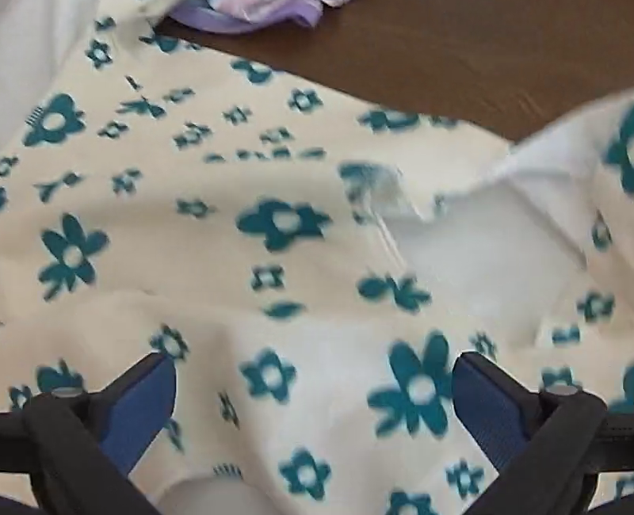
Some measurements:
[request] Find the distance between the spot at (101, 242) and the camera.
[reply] Close to 214 mm.
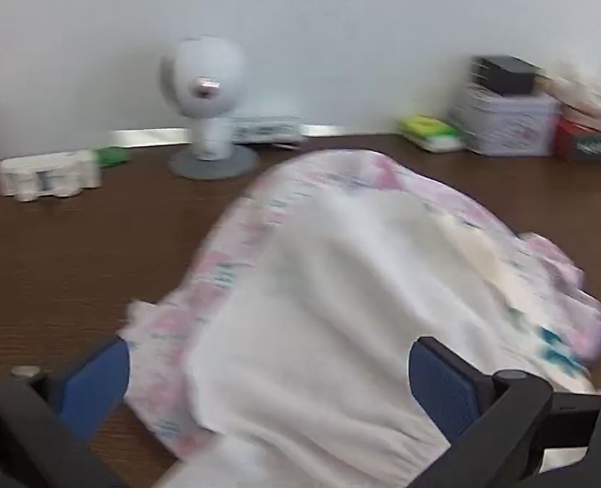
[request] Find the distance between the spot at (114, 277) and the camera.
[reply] Close to 389 mm.
